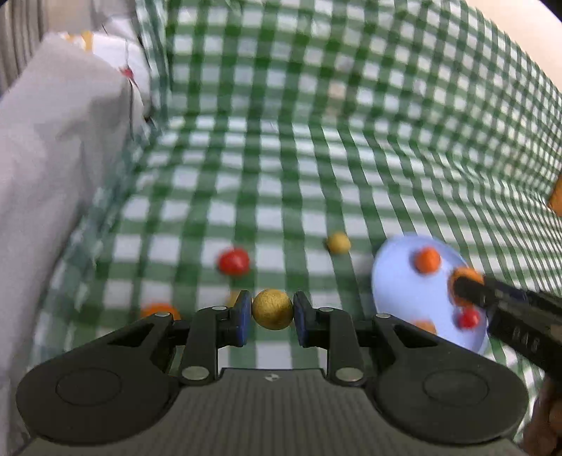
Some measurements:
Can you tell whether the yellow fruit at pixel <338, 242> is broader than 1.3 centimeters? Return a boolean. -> true
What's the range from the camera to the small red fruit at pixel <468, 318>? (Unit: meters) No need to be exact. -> 0.26 meters
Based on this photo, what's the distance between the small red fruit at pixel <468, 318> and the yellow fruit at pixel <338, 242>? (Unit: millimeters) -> 209 millimeters
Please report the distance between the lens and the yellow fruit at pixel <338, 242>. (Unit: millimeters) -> 317 millimeters
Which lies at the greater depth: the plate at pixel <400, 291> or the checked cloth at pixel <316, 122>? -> the checked cloth
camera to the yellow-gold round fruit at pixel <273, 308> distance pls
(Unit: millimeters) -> 137 millimeters
